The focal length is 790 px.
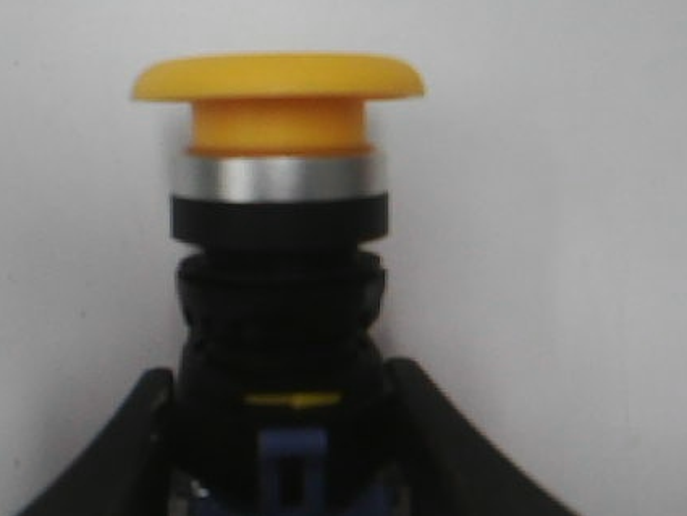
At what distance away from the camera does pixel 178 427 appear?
10.0 centimetres

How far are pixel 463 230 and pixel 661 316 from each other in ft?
0.13

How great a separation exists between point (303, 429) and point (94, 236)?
0.195ft

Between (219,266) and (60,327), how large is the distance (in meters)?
0.05

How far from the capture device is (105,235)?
0.444 ft

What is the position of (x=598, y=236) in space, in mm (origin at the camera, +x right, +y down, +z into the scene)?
(46, -4, 149)

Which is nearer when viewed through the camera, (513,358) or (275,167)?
(275,167)

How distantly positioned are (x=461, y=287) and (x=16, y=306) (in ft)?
0.26

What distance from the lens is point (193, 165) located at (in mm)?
98

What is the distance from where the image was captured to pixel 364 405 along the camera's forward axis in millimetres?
102

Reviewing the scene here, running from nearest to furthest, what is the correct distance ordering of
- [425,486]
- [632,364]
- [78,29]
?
1. [425,486]
2. [78,29]
3. [632,364]

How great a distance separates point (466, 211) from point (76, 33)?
75 mm

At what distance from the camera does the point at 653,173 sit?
0.492ft

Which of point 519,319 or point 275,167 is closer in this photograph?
point 275,167

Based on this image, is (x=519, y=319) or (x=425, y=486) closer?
(x=425, y=486)

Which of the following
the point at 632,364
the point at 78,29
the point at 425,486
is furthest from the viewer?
the point at 632,364

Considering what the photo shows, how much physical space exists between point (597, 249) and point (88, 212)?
9.1cm

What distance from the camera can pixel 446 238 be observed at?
14.5cm

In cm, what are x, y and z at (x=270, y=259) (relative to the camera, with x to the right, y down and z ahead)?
(-0.9, 0.0, 9.8)

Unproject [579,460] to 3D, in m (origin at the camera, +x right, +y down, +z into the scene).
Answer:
(0.043, 0.037, 0.153)

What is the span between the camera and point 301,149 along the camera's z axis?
0.10 meters

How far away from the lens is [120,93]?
5.25 inches

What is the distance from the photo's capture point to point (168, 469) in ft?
0.28
